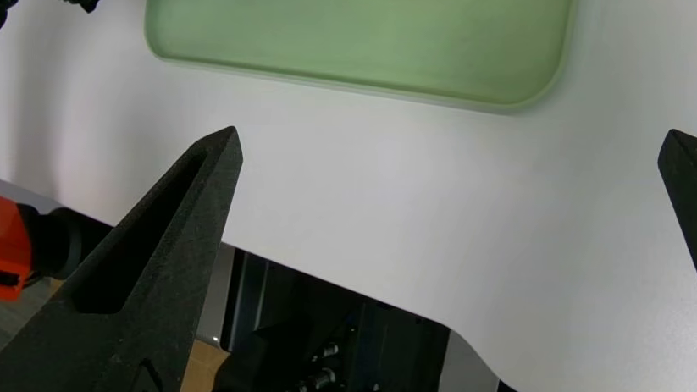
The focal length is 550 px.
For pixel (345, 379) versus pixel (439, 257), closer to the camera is pixel (439, 257).
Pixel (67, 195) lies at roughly 23.9 inches from the camera.
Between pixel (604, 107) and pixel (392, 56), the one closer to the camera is pixel (604, 107).
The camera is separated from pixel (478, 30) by 13.2 inches.
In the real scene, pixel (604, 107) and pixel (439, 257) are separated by 5.4 inches, point to point.
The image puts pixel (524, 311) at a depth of 12.9 inches.
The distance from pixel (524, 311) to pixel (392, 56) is 7.4 inches.
